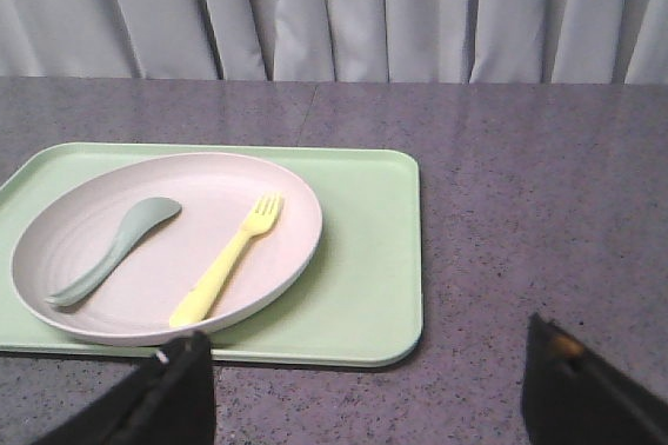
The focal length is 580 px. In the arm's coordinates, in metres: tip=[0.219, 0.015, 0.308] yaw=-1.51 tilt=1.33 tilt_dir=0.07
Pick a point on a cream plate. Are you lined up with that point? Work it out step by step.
Cream plate: pixel (218, 186)
Going straight down, the gripper lands: below the picture
Offset right in the picture: about -0.138 m
Offset up in the picture: about 0.369 m
Picture right, in the arm's axes = (cos(yaw), sin(yaw)) = (cos(-1.51), sin(-1.51)) = (0.061, -0.998)
Picture up, in the arm's axes = (-sin(yaw), cos(yaw)) = (0.998, 0.061)
Move = offset right * picture right + offset up * picture up = -0.138 * (0.061, -0.998) + 0.369 * (0.998, 0.061) = (0.360, 0.160) m
New position = tip + move = (0.219, 0.015) + (0.360, 0.160) = (0.579, 0.175) m
Distance to move = sqrt(0.360^2 + 0.160^2) = 0.394 m
Lined up (within 0.02 m)? 0.394 >= 0.02, so no
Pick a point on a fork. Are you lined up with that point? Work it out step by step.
Fork: pixel (261, 217)
Going straight down, the gripper lands: below the picture
Offset right in the picture: about -0.093 m
Offset up in the picture: about 0.322 m
Picture right, in the arm's axes = (cos(yaw), sin(yaw)) = (cos(-1.51), sin(-1.51)) = (0.061, -0.998)
Picture up, in the arm's axes = (-sin(yaw), cos(yaw)) = (0.998, 0.061)
Move = offset right * picture right + offset up * picture up = -0.093 * (0.061, -0.998) + 0.322 * (0.998, 0.061) = (0.316, 0.112) m
New position = tip + move = (0.219, 0.015) + (0.316, 0.112) = (0.535, 0.127) m
Distance to move = sqrt(0.316^2 + 0.112^2) = 0.335 m
Lined up (within 0.02 m)? 0.335 >= 0.02, so no
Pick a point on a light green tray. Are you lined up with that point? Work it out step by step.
Light green tray: pixel (351, 311)
Going straight down, the gripper lands: below the picture
Offset right in the picture: about -0.018 m
Offset up in the picture: about 0.219 m
Picture right, in the arm's axes = (cos(yaw), sin(yaw)) = (cos(-1.51), sin(-1.51)) = (0.061, -0.998)
Picture up, in the arm's axes = (-sin(yaw), cos(yaw)) = (0.998, 0.061)
Move = offset right * picture right + offset up * picture up = -0.018 * (0.061, -0.998) + 0.219 * (0.998, 0.061) = (0.217, 0.031) m
New position = tip + move = (0.219, 0.015) + (0.217, 0.031) = (0.436, 0.046) m
Distance to move = sqrt(0.217^2 + 0.031^2) = 0.219 m
Lined up (within 0.02 m)? 0.219 >= 0.02, so no
